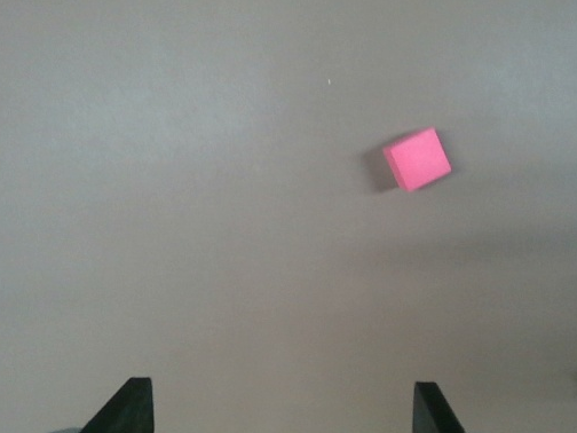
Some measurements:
1. The spot at pixel (450, 111) is how far from the camera? [cm] Leave out the unit.
58.9
2. What is the distance between the spot at pixel (29, 230) and the spot at pixel (40, 231), measured point to point? [cm] Leave out the unit.
1.7
3. From this vantage point, how far off is the spot at pixel (61, 100)? [cm] Leave out the unit.
61.5
4. Quick check: how far is the spot at pixel (61, 100) from the spot at pixel (298, 351)? [cm] Leave out the unit.
48.0
5. How distant is the spot at pixel (450, 111) from the spot at pixel (361, 390)? [cm] Leave out the unit.
42.5
6. Is the spot at pixel (40, 231) less than 91 cm out from the lens? Write 1 for yes and 0 for no.
1
